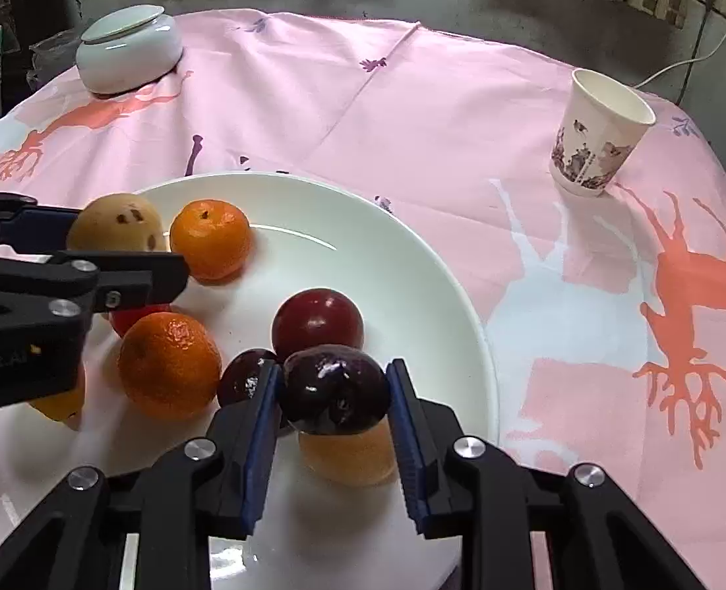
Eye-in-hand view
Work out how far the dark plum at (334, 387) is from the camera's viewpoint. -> about 103 millimetres
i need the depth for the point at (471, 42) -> about 439 millimetres
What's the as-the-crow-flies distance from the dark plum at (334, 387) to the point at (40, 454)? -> about 166 millimetres
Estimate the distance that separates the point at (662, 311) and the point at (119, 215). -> about 288 millimetres
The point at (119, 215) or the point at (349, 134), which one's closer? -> the point at (119, 215)
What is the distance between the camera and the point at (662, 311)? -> about 206 millimetres
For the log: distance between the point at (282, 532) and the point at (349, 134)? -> about 281 millimetres
